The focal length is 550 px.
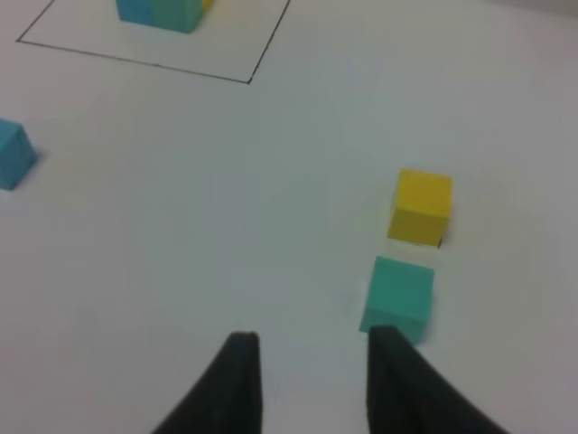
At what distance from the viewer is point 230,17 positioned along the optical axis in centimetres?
61.1

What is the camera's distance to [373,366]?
0.108 metres

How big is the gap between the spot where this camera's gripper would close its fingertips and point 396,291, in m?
0.254

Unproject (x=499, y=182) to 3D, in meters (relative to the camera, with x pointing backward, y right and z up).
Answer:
(-0.477, 0.180, 0.031)

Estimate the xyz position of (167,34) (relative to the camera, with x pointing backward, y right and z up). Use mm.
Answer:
(-586, -131, 193)

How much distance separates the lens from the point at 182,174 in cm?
46.7

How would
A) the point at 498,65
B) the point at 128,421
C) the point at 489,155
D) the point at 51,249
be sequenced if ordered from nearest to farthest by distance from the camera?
the point at 128,421
the point at 51,249
the point at 489,155
the point at 498,65

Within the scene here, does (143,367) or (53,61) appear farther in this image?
(53,61)

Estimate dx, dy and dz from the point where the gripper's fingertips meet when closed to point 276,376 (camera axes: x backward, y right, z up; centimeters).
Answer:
(-24.1, -1.2, -7.4)

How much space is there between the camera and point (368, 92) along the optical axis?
1.783ft

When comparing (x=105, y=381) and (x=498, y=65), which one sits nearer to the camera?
(x=105, y=381)

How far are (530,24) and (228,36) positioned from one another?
1.117ft

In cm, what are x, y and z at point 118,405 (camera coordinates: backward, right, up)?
(-34.6, -10.7, -11.7)

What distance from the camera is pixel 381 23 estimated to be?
61.8cm

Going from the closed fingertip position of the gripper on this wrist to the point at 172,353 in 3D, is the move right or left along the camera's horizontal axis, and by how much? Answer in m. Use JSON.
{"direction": "left", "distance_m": 0.081}

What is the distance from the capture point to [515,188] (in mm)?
473

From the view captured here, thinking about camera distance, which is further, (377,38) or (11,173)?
(377,38)

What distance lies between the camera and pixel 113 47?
1.868 ft

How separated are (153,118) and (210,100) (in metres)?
0.057

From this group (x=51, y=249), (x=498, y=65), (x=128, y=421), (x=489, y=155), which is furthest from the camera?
(x=498, y=65)

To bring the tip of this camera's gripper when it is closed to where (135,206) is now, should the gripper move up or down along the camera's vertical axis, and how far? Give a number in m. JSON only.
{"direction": "up", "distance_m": 0.039}

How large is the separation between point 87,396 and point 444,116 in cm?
38.8

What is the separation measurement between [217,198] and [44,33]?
0.292 m

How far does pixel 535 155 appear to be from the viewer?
499 mm

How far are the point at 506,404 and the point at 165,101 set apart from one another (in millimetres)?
382

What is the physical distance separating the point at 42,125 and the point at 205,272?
0.719 ft

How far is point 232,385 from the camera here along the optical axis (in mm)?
92
